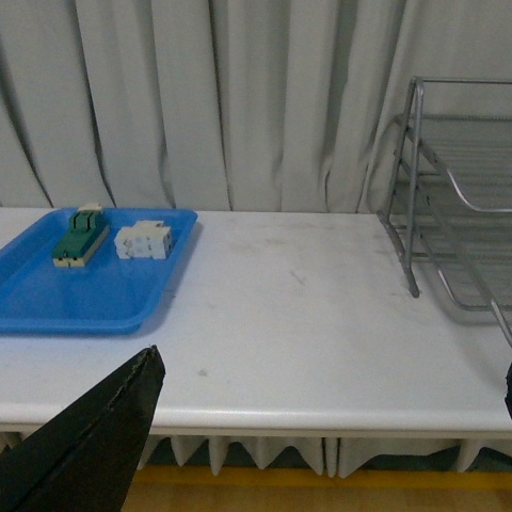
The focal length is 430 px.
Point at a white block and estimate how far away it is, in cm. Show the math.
Location: (143, 239)
Opposite edges: (115, 238), (172, 240)
Size in pixels = √((172 - 115)² + (240 - 238)²) = 57 px
Physical size ≈ 8.4 cm
Depth = focal length · physical size / size in pixels = 430 · 8.4 / 57 = 63.4 cm
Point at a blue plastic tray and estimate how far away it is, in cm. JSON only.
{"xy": [44, 289], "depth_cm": 58.8}
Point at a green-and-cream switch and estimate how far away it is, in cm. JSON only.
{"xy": [81, 235], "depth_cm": 66.2}
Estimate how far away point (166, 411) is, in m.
0.411
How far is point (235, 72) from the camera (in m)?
0.662
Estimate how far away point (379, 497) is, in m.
1.121
